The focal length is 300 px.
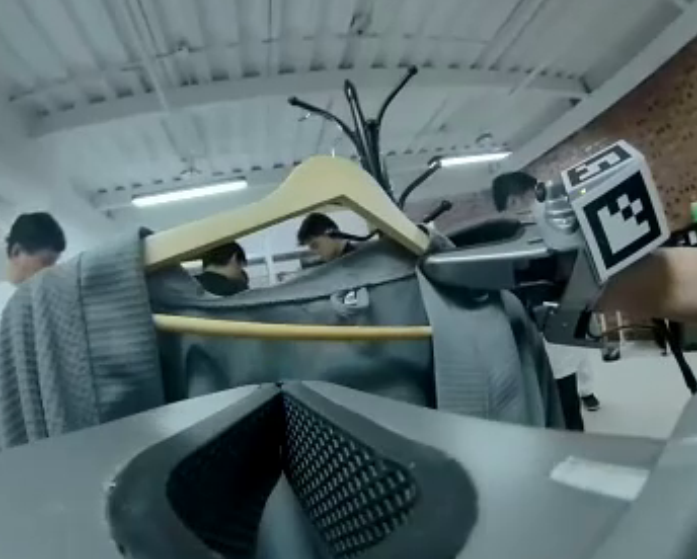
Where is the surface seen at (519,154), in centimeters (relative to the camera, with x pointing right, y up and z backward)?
(215.1, 140.8, -346.5)

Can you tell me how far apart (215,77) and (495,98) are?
2.67 meters

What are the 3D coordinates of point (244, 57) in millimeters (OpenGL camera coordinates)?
(-620, 1448, -1572)

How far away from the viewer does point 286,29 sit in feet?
4.73

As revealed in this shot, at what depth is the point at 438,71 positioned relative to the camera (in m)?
2.14

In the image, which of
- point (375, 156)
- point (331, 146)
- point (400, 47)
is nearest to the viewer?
point (375, 156)

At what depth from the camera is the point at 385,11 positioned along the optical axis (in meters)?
1.49

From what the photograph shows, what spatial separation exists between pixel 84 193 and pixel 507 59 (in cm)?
437.5

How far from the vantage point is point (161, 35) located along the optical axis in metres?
1.16

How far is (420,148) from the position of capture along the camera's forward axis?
3.53 meters

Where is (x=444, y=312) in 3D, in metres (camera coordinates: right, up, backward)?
(0.079, -0.028, -0.259)

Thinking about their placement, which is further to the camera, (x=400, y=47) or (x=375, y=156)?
(x=400, y=47)

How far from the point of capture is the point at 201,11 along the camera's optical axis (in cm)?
111.8

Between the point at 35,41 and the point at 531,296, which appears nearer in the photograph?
the point at 531,296

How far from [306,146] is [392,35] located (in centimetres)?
150.0

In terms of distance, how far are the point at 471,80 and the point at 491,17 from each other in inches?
22.57

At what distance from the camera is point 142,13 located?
3.169 feet

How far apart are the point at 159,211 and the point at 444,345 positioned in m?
3.98

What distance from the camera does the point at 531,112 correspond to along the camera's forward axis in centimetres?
312.3

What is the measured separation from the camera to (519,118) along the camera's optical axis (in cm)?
321.9

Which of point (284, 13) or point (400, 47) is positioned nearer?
point (284, 13)

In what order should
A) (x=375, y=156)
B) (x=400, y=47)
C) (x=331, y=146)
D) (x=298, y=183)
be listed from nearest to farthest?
(x=298, y=183), (x=375, y=156), (x=400, y=47), (x=331, y=146)

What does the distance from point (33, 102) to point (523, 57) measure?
4.01 meters
